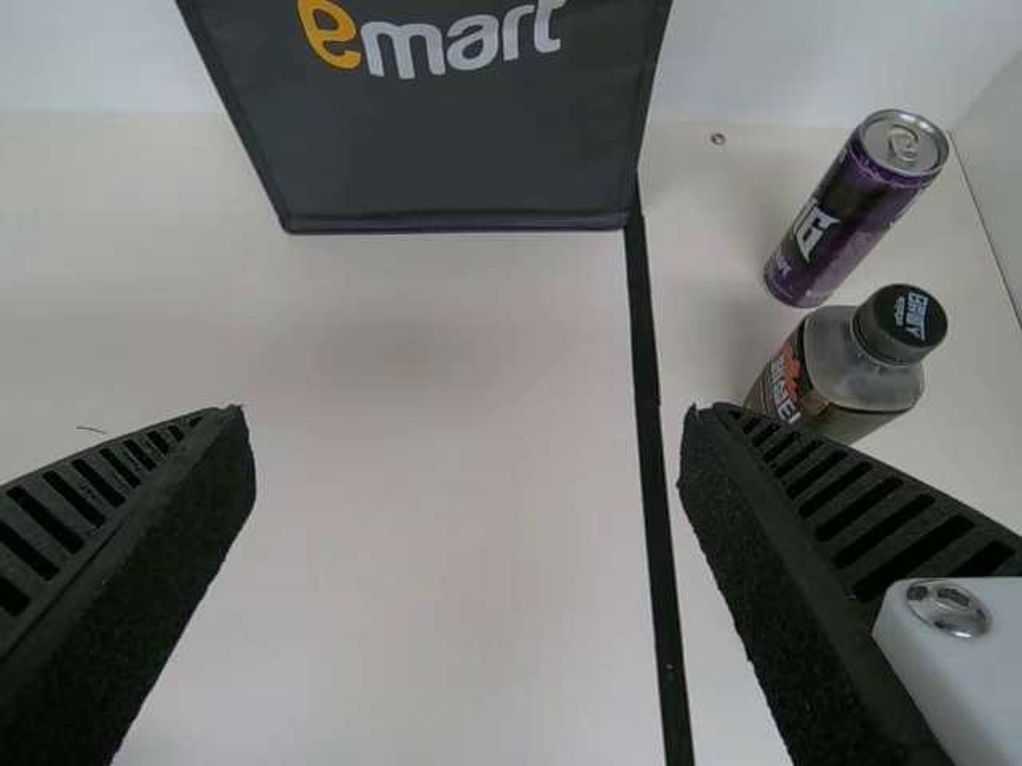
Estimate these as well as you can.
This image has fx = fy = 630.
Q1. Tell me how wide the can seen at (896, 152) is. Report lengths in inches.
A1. Roughly 2.1 in

